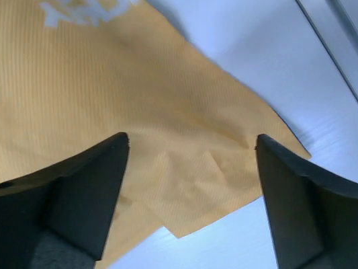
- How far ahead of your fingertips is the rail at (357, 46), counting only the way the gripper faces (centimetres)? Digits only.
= 12.0
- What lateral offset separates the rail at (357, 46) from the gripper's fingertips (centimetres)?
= 15.2 right
